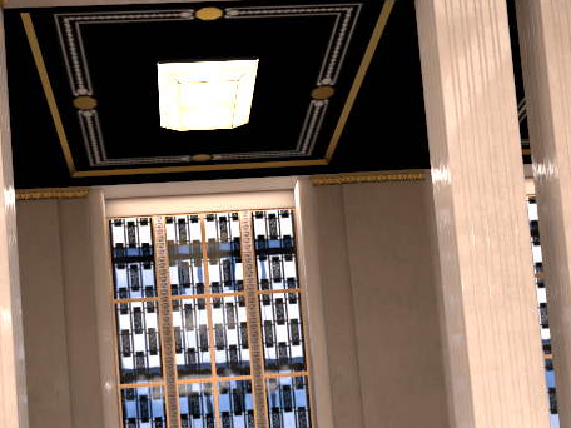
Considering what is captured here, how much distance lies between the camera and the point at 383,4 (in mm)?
12405

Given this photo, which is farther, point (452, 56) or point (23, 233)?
point (23, 233)

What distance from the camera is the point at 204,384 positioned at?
17032 mm

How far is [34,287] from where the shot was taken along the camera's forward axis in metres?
16.5

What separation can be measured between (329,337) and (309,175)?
2.52 m

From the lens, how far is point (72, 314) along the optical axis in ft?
54.2

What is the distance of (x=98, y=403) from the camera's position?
16183 mm

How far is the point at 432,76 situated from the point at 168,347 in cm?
765

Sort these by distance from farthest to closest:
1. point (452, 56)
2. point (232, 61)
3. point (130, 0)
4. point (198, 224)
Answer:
point (198, 224)
point (232, 61)
point (130, 0)
point (452, 56)

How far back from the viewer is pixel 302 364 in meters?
17.3

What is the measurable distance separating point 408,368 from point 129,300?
4.46 metres

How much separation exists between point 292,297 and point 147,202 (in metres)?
2.73

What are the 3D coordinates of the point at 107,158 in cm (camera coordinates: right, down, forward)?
(-257, -77, 1634)

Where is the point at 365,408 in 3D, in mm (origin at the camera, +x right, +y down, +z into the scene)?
(1207, 2921, 16497)

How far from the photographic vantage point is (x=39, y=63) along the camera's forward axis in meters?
13.0

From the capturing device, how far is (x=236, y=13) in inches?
484

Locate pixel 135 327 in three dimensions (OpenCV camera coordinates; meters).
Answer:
(-2.33, 1.75, 17.18)

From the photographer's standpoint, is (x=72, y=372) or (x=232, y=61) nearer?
(x=232, y=61)

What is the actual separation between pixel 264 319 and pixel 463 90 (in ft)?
24.7

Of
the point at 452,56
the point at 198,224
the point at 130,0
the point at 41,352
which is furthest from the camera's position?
the point at 198,224

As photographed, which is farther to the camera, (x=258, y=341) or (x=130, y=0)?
(x=258, y=341)

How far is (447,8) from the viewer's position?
1092cm

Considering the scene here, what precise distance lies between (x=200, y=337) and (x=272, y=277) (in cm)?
149
